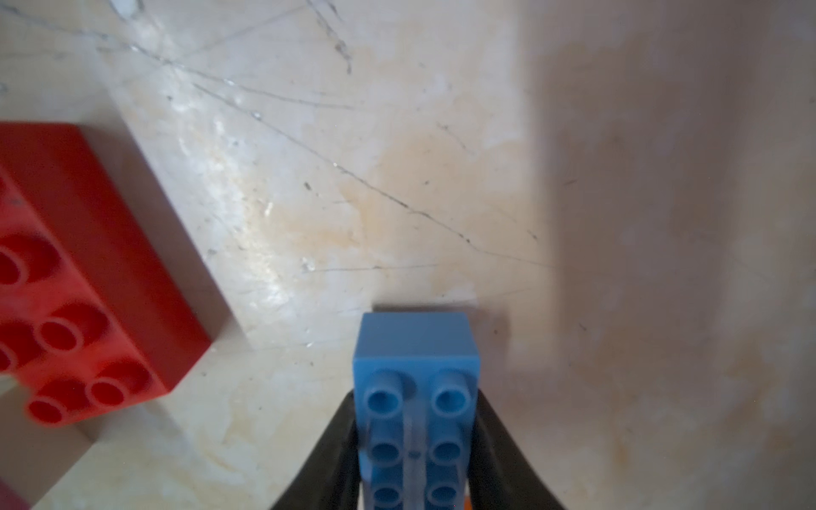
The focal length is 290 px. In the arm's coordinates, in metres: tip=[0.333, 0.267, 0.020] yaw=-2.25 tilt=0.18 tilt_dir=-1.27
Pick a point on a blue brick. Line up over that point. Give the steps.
Blue brick: pixel (415, 355)
Going straight down, the gripper lands at: (412, 413)
Gap right in the picture ≈ -0.002 m
Gap up in the picture ≈ 0.032 m
Picture right, in the arm's axes = (cos(yaw), sin(yaw)) = (cos(-2.25), sin(-2.25)) = (-0.628, -0.778)
Picture up, in the arm's axes = (-sin(yaw), cos(yaw)) = (0.778, -0.628)
Move = gap right · picture right + gap up · picture up = -0.002 · (-0.628, -0.778) + 0.032 · (0.778, -0.628) = (0.026, -0.019) m
Target = tip + move = (0.333, 0.267) + (0.026, -0.019) = (0.359, 0.248) m
Length of the move = √(0.026² + (-0.019)²) = 0.032 m
Already lined up (within 0.02 m)? 0.032 ≥ 0.02, so no
